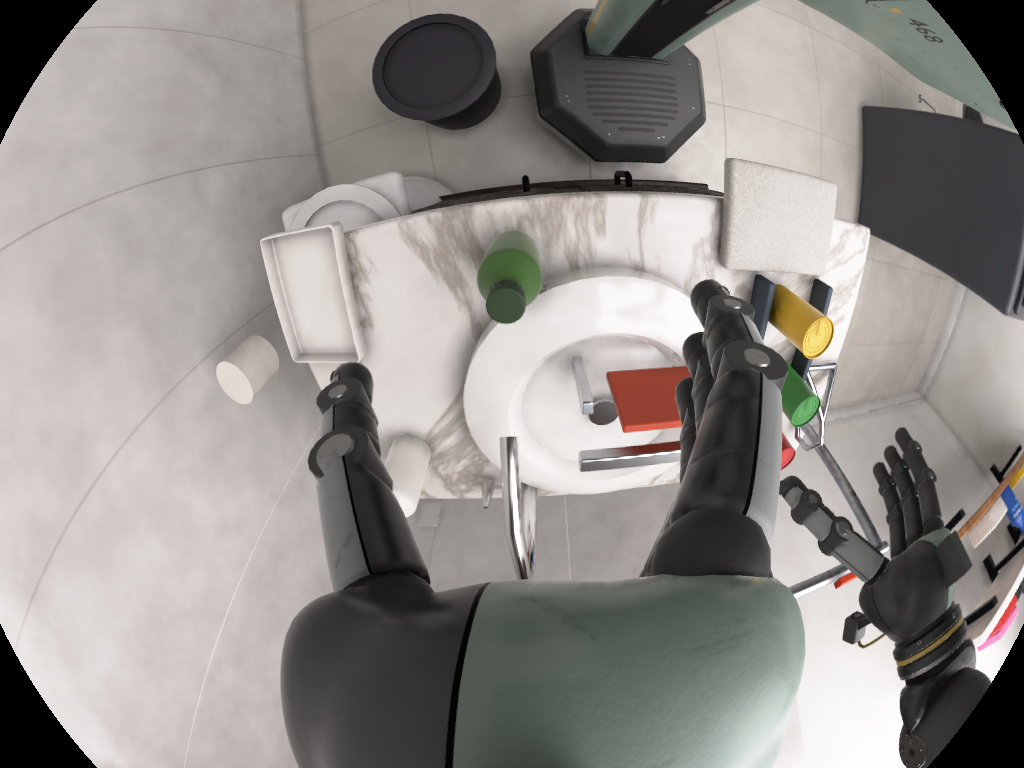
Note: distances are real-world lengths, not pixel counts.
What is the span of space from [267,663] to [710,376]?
1.14 meters

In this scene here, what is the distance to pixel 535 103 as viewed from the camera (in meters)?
0.88

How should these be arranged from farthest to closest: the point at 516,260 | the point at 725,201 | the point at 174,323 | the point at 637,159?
the point at 637,159
the point at 174,323
the point at 725,201
the point at 516,260

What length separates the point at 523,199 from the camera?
387 millimetres

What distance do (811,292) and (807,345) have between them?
155mm

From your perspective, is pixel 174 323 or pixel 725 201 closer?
pixel 725 201

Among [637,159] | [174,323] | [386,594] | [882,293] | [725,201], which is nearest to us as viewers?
[386,594]

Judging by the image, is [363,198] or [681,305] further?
[363,198]

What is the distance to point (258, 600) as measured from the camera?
1.960ft

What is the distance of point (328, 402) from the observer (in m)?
0.11

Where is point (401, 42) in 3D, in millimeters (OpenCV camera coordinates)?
(-279, -861, 515)

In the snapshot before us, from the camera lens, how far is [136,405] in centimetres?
37.3

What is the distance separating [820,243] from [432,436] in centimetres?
76.1

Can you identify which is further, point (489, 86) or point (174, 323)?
point (489, 86)

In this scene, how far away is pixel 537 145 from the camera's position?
3.191 feet

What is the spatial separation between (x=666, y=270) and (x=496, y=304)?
287 mm

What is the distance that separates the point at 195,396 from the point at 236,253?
0.40 meters

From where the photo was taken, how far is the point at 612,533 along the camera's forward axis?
1325 millimetres

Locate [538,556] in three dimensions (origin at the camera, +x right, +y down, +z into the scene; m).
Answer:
(0.110, 0.716, 1.289)

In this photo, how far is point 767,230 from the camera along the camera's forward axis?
0.35 metres

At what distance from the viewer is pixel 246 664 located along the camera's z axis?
0.46 meters

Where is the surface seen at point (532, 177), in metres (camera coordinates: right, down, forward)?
(0.072, -0.724, 1.043)

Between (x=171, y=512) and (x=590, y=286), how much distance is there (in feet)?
2.96
